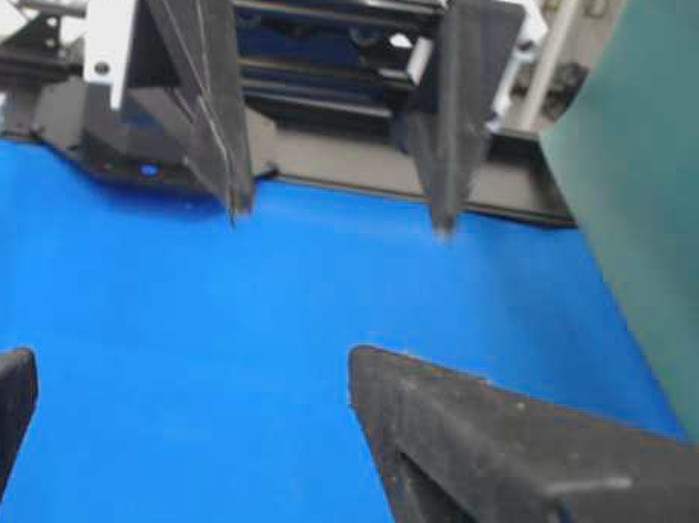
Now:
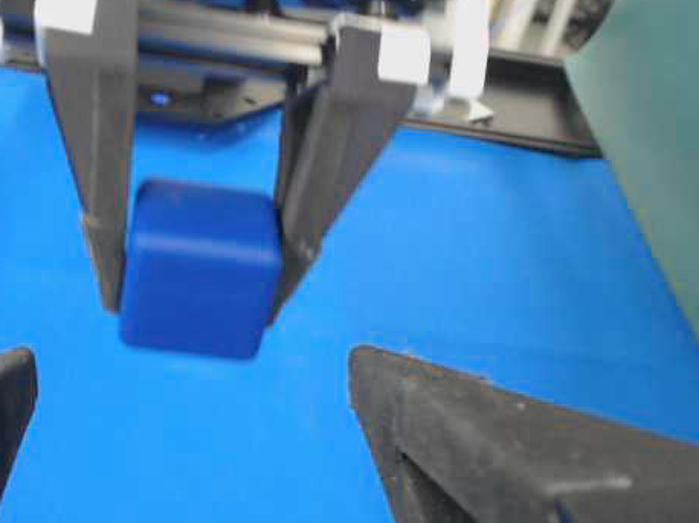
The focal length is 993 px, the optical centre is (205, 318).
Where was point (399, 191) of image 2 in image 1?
[380, 259]
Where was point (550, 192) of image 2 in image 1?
[527, 261]
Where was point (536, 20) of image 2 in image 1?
[515, 93]
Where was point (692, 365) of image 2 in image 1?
[666, 429]
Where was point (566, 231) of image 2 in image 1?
[543, 298]
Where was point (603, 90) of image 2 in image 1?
[577, 163]
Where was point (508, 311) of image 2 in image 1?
[487, 377]
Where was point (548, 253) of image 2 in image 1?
[525, 321]
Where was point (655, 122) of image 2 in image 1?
[626, 194]
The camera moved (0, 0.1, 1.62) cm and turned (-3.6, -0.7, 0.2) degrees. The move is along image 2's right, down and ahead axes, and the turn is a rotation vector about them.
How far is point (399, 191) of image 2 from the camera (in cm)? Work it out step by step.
In image 1: (380, 259)
Lens distortion: small
Corrected for the turn = (380, 259) rotated by (3.6, 0.7, -0.2) degrees = (393, 195)
Shift in x = 393 - 399 = -6 px, too small to triangulate
Estimated depth: about 70.8 cm
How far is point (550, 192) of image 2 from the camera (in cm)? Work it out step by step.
In image 1: (527, 261)
Lens distortion: small
Corrected for the turn = (527, 261) rotated by (3.6, 0.7, -0.2) degrees = (542, 197)
Shift in x = 542 - 550 = -8 px, too small to triangulate
Estimated depth: about 73.7 cm
